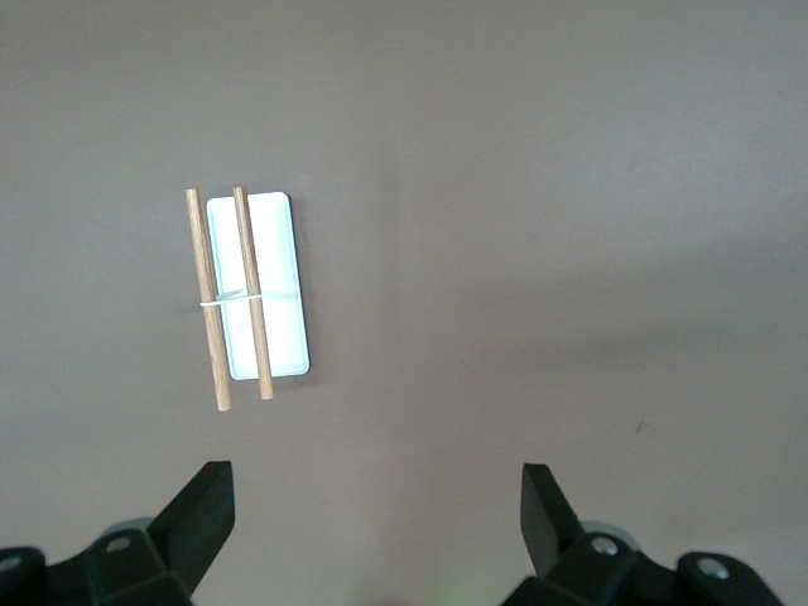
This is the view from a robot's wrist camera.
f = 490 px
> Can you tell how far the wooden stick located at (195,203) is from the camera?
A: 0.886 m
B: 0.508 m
B: 0.508 m
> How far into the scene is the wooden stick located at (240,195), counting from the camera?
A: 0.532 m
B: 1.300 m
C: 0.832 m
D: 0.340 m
A: 0.532 m
